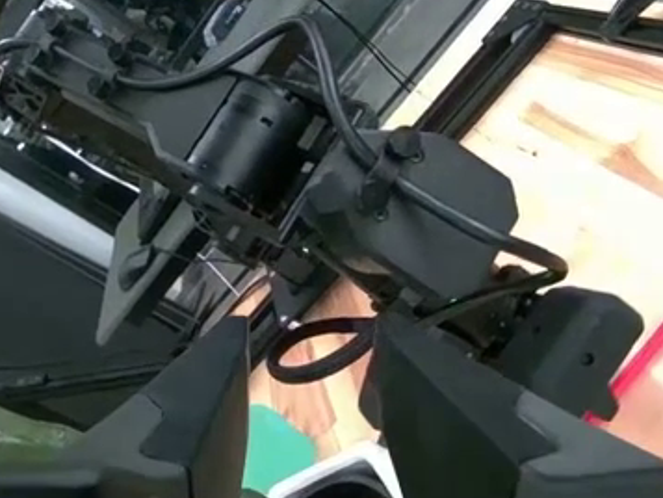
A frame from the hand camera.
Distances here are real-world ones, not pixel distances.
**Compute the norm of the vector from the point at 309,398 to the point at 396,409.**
Around 54.0cm, point to point.

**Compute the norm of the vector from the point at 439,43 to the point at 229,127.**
Around 286.0cm, point to point.

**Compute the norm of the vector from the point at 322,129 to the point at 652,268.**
Around 24.1cm, point to point.

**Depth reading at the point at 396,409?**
It's roughly 9.5cm from the lens.

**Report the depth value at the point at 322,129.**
The depth is 31.2cm.

